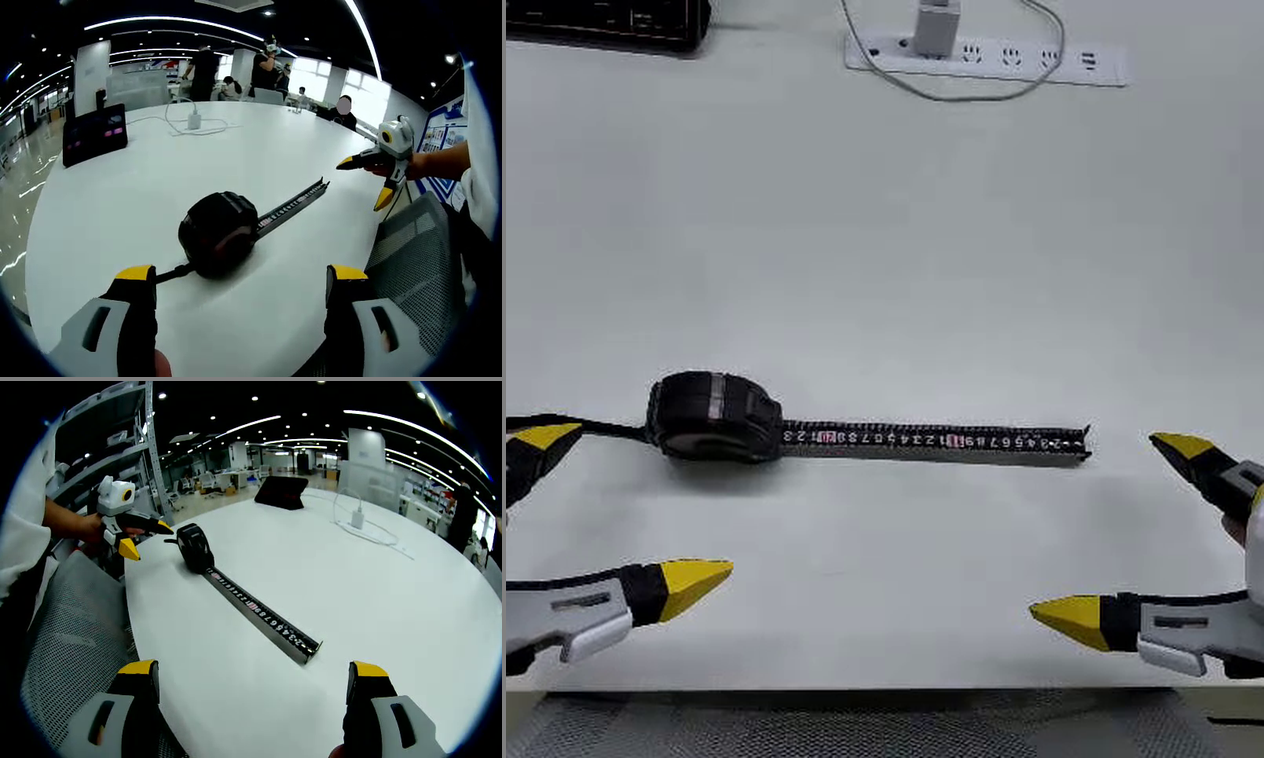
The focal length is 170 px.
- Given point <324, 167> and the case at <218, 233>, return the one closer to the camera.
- the case at <218, 233>
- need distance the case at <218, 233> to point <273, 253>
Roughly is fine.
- 108 mm
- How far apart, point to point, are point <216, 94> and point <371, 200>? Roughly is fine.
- 3548 mm
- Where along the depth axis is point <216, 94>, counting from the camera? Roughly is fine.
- 3067 mm
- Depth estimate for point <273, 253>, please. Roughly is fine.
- 210 mm
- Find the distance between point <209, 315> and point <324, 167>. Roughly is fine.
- 476 mm
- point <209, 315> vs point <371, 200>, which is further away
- point <371, 200>
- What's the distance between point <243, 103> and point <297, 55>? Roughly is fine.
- 5837 mm
